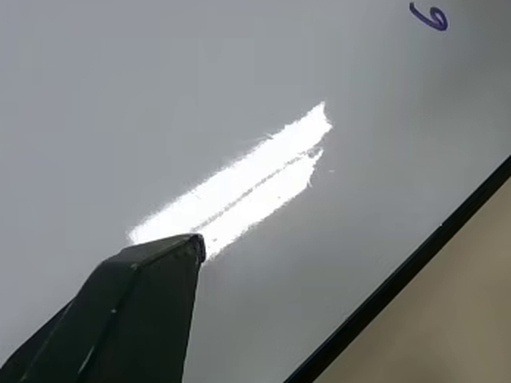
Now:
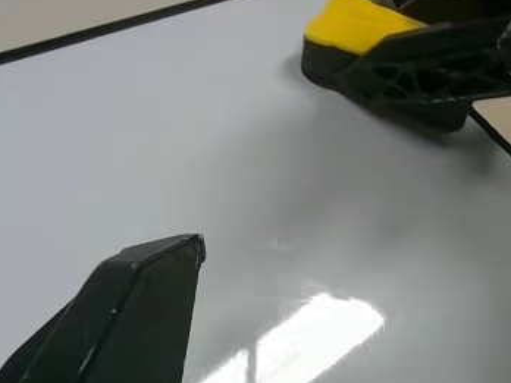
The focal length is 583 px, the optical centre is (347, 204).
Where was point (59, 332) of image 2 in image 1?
on the gripper
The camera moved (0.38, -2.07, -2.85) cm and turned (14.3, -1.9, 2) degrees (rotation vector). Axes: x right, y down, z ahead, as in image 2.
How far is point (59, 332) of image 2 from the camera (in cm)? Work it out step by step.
Match in image 1: it moves with the camera, so can't triangulate
Depth ≈ 6.6 cm
